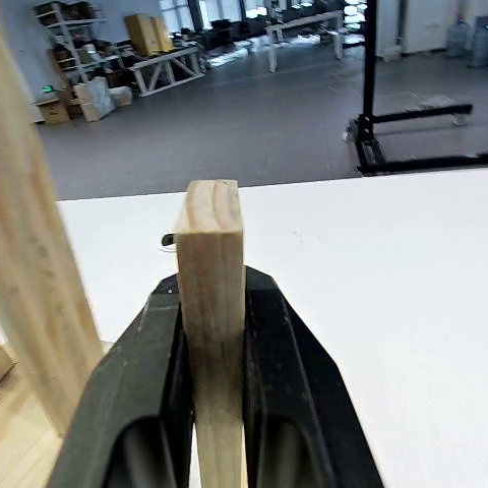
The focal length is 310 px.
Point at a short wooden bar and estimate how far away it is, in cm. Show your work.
Position in the image: (210, 304)
Edges: (186, 335), (243, 332)
Span in pixels = √((243 − 186)² + (335 − 332)²) = 57 px
Actual span ≈ 1.2 cm
Distance = focal length × actual span / span in pixels = 310 × 1.2 / 57 = 6.5 cm
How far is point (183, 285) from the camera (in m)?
0.06
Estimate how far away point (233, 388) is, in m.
0.07
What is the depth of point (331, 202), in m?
0.38
